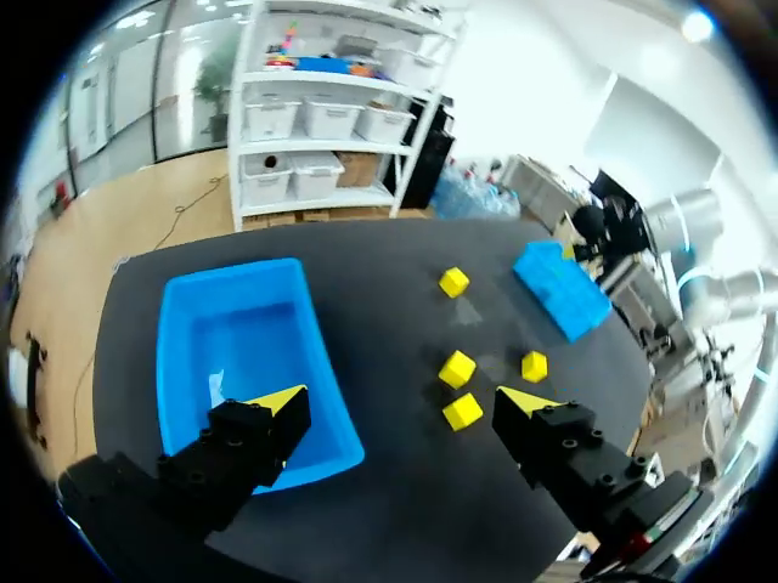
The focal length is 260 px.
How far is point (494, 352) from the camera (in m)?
0.37
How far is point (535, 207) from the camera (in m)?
2.53
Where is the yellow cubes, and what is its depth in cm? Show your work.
Location: (456, 367)
Opposite edges: (449, 384), (467, 356)
Apparent span = √((467 - 449)² + (384 - 356)²) = 33 px
Actual span ≈ 4.1 cm
Depth = focal length × actual span / apparent span = 260 × 4.1 / 33 = 32.3 cm
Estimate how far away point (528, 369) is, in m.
0.34
